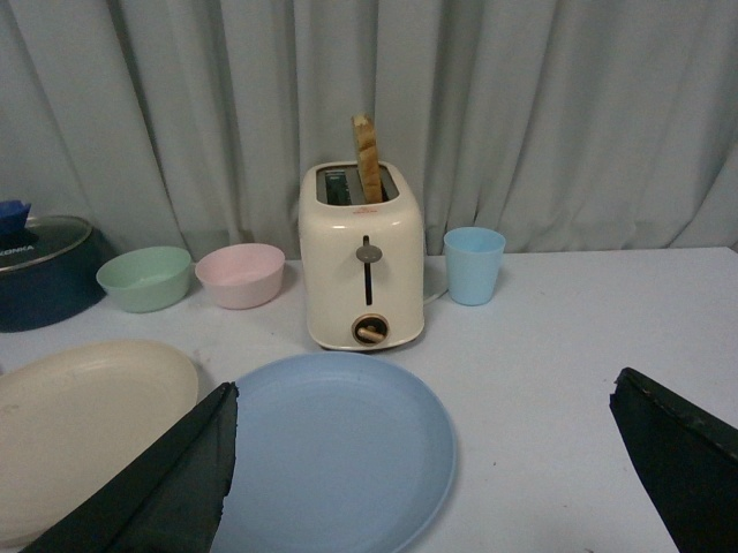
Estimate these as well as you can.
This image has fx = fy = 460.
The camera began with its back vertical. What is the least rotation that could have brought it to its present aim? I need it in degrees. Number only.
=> 30
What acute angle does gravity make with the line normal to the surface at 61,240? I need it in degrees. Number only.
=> 8
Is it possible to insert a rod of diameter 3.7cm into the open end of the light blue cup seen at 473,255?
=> Yes
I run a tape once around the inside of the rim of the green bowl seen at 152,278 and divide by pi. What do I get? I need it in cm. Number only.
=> 10.0
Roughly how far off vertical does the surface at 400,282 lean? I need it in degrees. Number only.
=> 2
